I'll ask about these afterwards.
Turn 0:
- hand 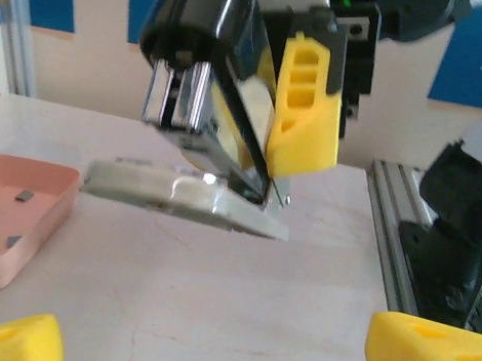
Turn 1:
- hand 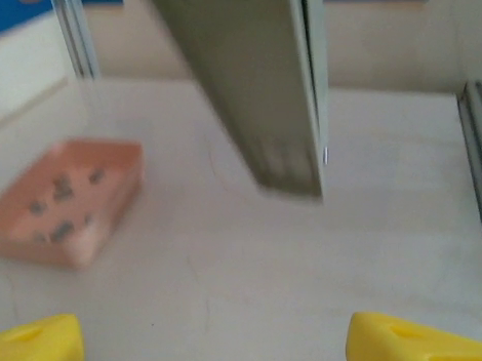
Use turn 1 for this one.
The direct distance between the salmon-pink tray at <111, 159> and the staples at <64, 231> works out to 12.0 cm.
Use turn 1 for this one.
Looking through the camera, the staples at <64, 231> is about 43.1 cm away.
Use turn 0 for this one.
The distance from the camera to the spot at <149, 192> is 8.7 cm.
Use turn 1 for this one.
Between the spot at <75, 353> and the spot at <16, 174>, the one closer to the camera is the spot at <75, 353>.
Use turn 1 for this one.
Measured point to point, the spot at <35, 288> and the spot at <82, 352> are 32.8 cm apart.
